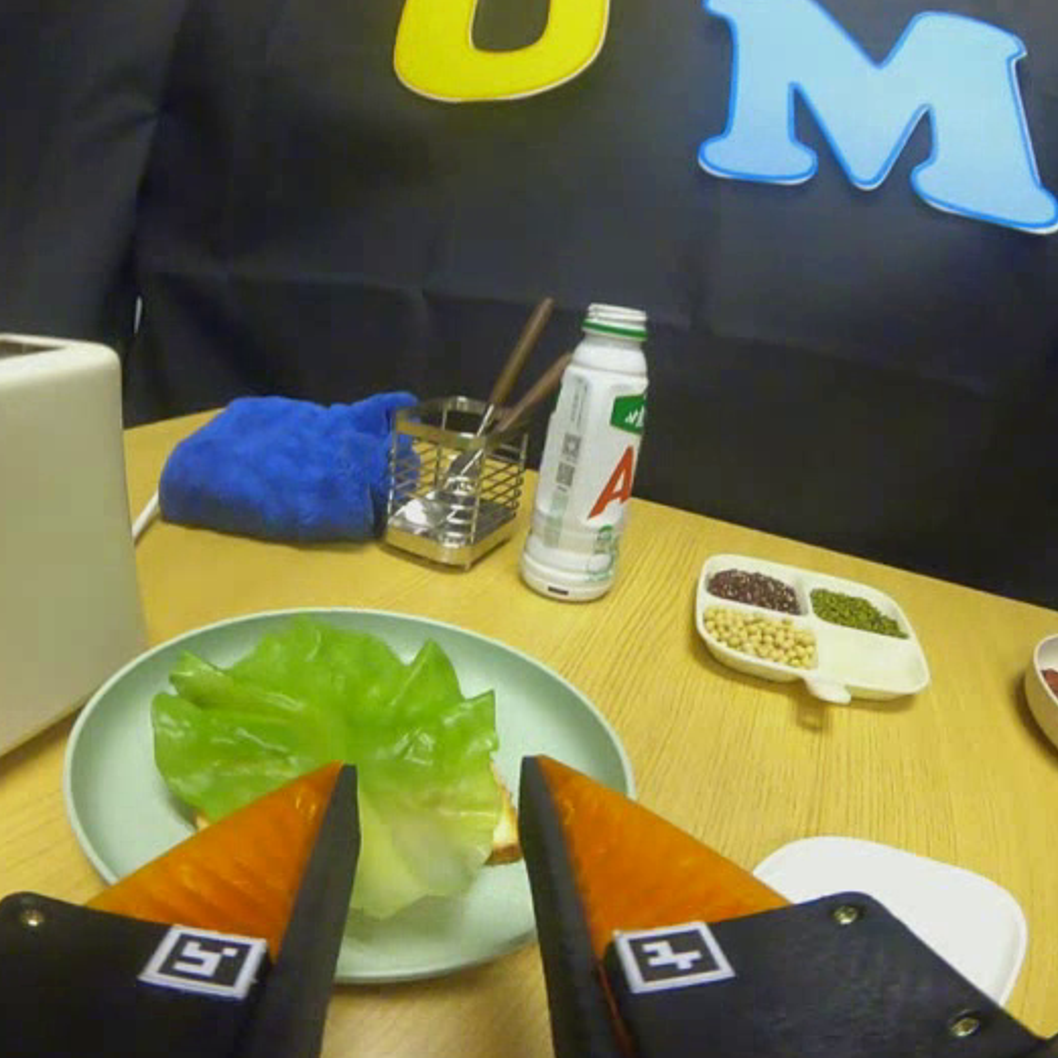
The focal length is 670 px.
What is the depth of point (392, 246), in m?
0.721
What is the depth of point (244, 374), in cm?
88.1
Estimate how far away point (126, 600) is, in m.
0.259
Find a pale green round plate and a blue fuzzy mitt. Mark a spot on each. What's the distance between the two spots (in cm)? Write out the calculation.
Pale green round plate: at (441, 937), depth ≈ 15.8 cm
Blue fuzzy mitt: at (279, 476), depth ≈ 44.2 cm
Difference in the image plane ≈ 20.5 cm
Depth difference = 44.2 - 15.8 = 28.4 cm
Distance = sqrt(difference in the image plane^2 + depth difference^2) = sqrt(20.5^2 + 28.4^2) = 35.0 cm
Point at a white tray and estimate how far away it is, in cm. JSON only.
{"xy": [876, 669], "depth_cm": 32.4}
